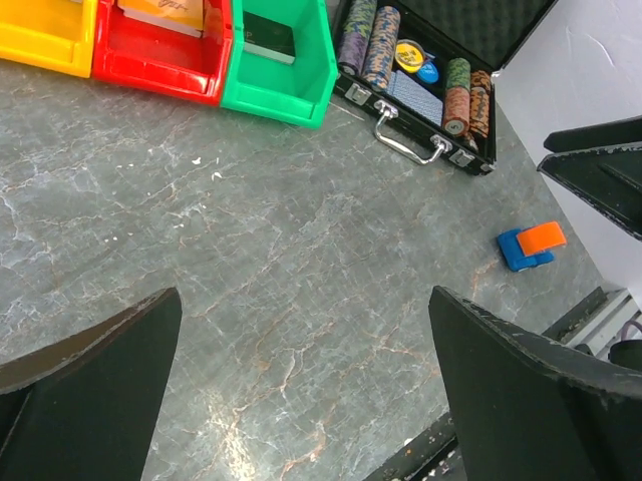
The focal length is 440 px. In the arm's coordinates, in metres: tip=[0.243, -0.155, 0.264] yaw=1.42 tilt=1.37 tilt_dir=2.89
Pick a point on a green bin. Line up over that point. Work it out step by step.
Green bin: at (269, 99)
Spot straight below the gripper: (170, 392)
Error right in the image ≈ 0.055 m
Error up in the image ≈ 0.298 m
Image right, in the arm's axes = (cos(yaw), sin(yaw)) = (cos(1.42), sin(1.42)) = (0.150, 0.989)
Image up, in the arm's axes = (-sin(yaw), cos(yaw)) = (-0.989, 0.150)
Move = error right × image right + error up × image up = 0.055 × (0.150, 0.989) + 0.298 × (-0.989, 0.150) = (-0.286, 0.099) m
New position = tip + move = (0.243, -0.155) + (-0.286, 0.099) = (-0.043, -0.056) m
Length of the move = √((-0.286)² + 0.099²) = 0.303 m
Lined up to begin with (within 0.02 m)? 0.303 ≥ 0.02, so no
